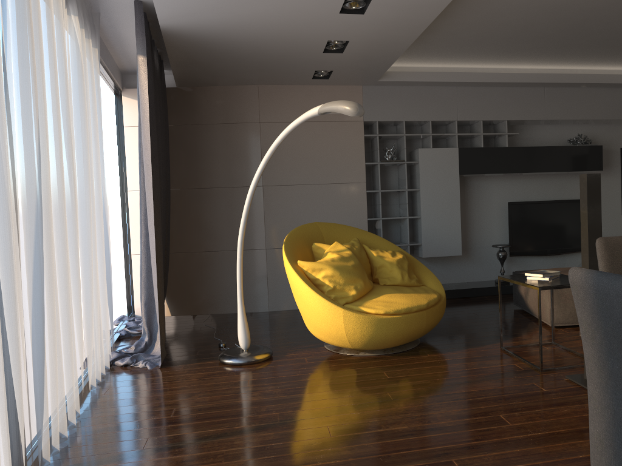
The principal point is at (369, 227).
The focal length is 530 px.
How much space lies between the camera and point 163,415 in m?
2.99

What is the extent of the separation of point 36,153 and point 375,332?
2.32 metres

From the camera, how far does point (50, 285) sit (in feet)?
8.36

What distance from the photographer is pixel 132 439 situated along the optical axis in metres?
2.69

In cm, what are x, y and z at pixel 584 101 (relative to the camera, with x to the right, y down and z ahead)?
(268, -157, 665)

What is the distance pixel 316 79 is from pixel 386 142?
1.24m

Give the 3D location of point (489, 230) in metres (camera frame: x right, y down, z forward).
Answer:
(1.53, 0.03, 6.85)

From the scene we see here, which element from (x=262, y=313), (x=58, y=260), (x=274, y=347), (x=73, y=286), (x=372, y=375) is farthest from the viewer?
(x=262, y=313)

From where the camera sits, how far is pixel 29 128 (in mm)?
2322

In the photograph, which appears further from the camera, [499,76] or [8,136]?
[499,76]

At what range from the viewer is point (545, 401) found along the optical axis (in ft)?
9.76

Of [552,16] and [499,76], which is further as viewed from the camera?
[499,76]

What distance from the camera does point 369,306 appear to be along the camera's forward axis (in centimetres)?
390

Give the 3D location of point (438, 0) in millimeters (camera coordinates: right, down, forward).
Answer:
(465, -1539, 3612)

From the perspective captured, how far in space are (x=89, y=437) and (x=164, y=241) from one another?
2.63 metres

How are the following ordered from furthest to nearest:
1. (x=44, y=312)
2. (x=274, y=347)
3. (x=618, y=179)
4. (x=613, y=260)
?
(x=618, y=179) > (x=274, y=347) > (x=44, y=312) > (x=613, y=260)

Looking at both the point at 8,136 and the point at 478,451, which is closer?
the point at 8,136

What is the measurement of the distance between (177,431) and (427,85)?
4700 mm

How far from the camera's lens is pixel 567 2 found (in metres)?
4.25

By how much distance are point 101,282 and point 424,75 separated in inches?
155

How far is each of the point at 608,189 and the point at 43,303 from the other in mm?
6766

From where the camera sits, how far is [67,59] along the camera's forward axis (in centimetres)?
322

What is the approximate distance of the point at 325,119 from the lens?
5996mm
